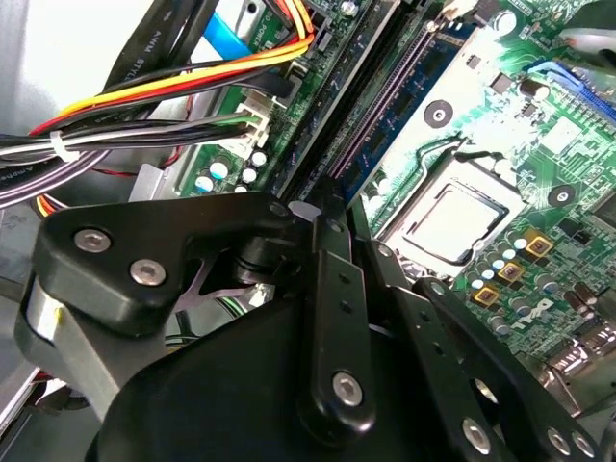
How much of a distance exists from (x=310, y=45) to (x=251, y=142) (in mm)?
40

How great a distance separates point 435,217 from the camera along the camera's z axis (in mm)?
178

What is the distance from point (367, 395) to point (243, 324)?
0.090ft

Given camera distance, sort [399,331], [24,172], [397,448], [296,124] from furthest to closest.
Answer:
[296,124], [24,172], [399,331], [397,448]

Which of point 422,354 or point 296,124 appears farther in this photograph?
point 296,124

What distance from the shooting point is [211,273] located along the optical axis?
108mm

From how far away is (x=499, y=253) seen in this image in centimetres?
18.8

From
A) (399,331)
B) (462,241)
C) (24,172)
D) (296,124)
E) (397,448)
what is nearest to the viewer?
(397,448)

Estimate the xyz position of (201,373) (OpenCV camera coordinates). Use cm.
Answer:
(-1.7, 2.4, 6.3)

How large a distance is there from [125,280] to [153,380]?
0.019 metres

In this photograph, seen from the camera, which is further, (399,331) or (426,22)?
(426,22)

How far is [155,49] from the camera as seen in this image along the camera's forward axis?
0.327 feet

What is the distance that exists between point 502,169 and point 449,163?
0.025 meters

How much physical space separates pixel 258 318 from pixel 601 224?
0.187 metres

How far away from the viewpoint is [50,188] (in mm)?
121

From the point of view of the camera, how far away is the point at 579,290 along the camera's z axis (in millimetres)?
204

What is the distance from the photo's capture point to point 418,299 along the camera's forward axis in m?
0.101

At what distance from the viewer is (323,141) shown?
157 millimetres

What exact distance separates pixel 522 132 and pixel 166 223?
0.492 feet

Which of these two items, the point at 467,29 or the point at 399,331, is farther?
the point at 467,29

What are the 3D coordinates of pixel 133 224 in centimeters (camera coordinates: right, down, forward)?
(-3.7, -0.1, 8.0)

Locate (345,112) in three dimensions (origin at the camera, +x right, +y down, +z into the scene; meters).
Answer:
(0.015, -0.047, 0.152)

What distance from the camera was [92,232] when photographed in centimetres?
7.4
